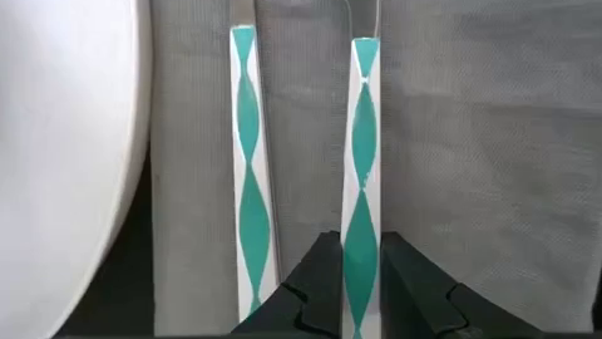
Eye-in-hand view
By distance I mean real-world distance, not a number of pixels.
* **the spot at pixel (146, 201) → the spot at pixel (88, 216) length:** 23 millimetres.
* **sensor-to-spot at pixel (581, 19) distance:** 83 millimetres.
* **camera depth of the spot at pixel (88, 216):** 136 millimetres.
